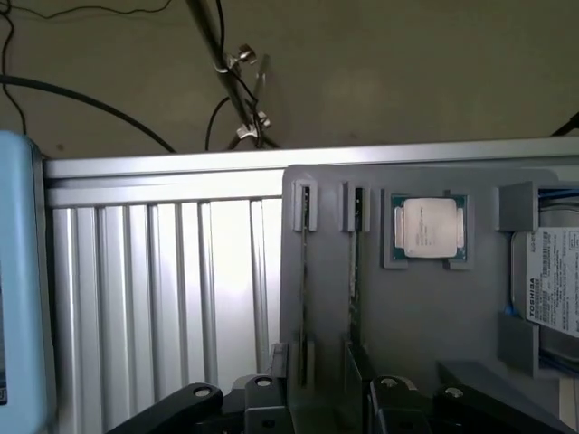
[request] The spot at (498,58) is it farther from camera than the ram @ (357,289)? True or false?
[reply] true
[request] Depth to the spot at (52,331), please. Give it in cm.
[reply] about 26.8 cm
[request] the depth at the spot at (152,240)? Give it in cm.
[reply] about 27.4 cm
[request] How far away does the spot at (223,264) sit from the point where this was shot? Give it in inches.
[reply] about 10.8 in
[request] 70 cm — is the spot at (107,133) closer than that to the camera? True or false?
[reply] false
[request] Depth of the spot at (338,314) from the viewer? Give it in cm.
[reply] about 25.9 cm
